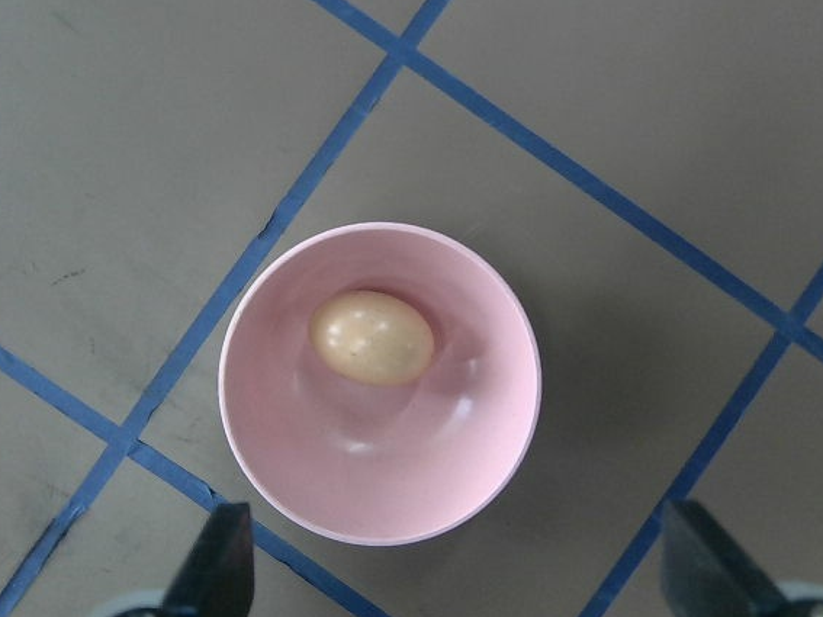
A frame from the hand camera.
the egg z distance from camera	0.310 m
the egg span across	0.059 m
